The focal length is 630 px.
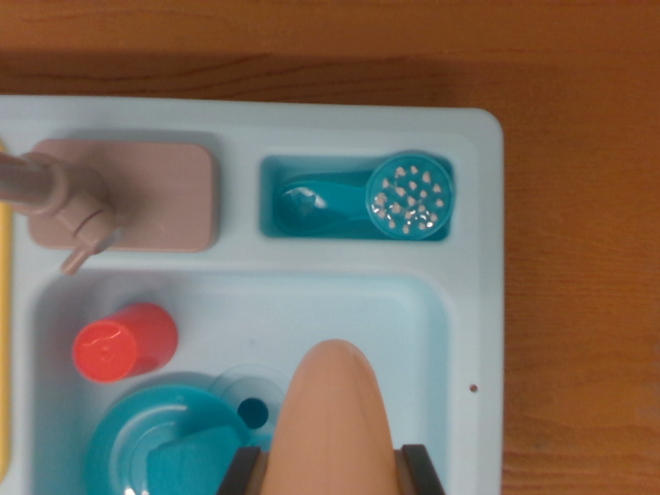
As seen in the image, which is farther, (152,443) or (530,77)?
(530,77)

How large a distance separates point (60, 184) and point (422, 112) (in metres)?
0.161

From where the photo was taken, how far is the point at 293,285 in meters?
0.361

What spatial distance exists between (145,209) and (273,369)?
127mm

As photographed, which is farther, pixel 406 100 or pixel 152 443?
pixel 406 100

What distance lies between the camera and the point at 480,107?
39.4 centimetres

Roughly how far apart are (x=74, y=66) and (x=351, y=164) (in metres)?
0.206

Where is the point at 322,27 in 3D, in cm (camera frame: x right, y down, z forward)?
(-0.8, -14.2, 39.5)

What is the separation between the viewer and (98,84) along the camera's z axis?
0.398 meters

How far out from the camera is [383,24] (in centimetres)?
39.4

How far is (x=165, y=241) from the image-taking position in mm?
283

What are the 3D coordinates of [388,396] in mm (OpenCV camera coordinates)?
(31, 82, 364)

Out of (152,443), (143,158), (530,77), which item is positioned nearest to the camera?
(143,158)

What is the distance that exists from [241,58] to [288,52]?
2.9 centimetres

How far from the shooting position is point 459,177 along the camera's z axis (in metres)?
0.297

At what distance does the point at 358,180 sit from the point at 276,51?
0.423 ft

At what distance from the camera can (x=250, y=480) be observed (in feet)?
0.424

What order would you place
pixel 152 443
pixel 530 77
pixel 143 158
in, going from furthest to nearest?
pixel 530 77 > pixel 152 443 > pixel 143 158

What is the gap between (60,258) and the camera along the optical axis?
29.9cm

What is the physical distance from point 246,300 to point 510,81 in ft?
0.691

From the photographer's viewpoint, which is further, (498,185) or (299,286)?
(299,286)

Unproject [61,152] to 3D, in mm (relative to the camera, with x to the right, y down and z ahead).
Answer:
(-122, -46, 284)

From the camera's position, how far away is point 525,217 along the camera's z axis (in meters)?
0.394
